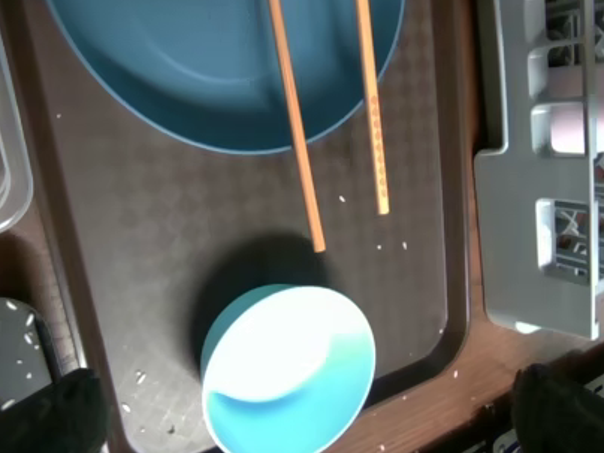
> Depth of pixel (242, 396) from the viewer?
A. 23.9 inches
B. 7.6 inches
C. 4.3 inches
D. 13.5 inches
D.
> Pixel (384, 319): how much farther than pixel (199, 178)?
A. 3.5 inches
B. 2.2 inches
A.
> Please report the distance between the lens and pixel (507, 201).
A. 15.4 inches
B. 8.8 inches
A.
